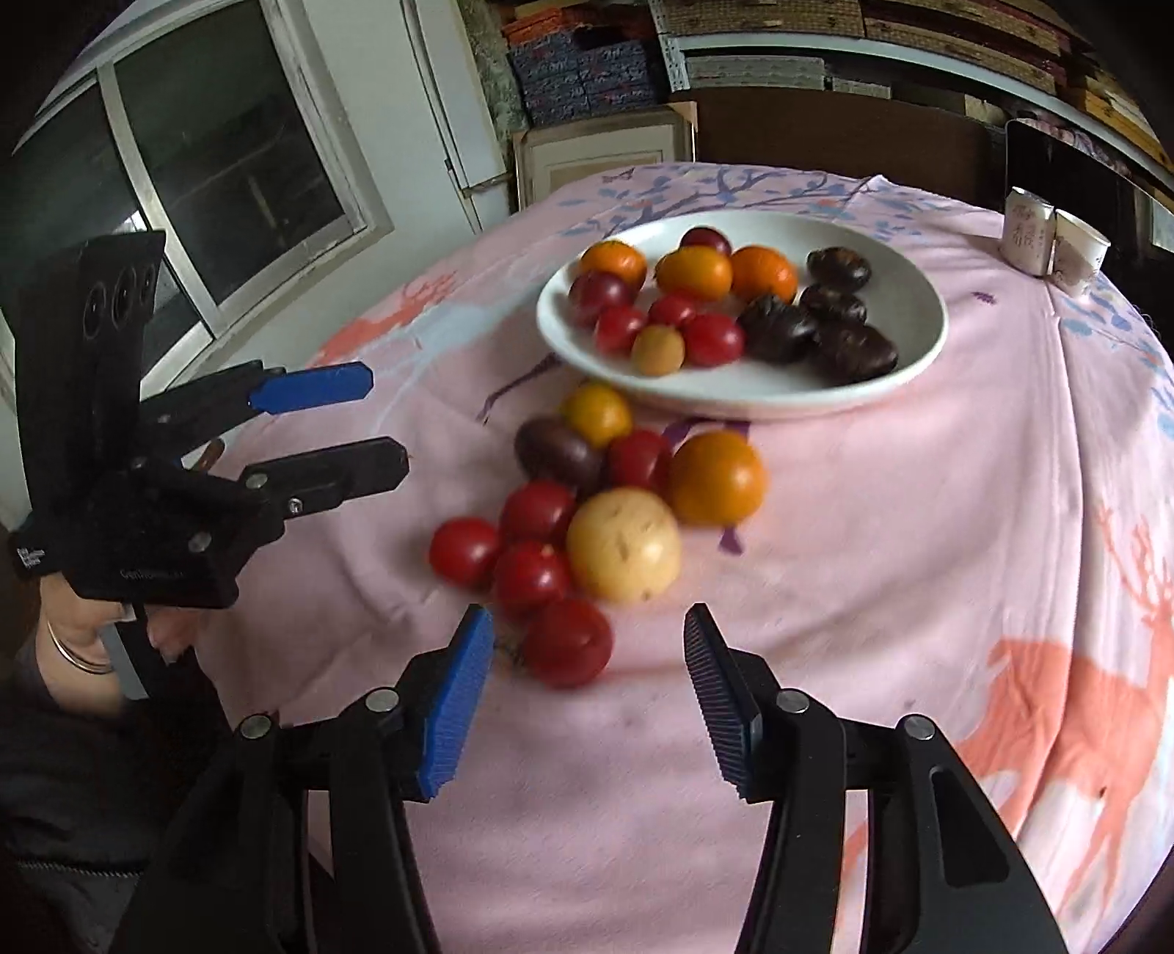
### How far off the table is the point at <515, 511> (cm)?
2.0 cm.

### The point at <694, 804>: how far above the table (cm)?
0.0 cm.

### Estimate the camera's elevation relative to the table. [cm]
14.9 cm.

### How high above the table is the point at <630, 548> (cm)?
2.6 cm.

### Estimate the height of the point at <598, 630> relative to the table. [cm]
1.8 cm.

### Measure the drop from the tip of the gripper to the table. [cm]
2.9 cm.

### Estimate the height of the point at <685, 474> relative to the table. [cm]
2.7 cm.

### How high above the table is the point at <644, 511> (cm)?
2.8 cm.

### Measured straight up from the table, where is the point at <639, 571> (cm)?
2.1 cm.

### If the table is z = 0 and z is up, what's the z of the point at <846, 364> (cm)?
3.0 cm.

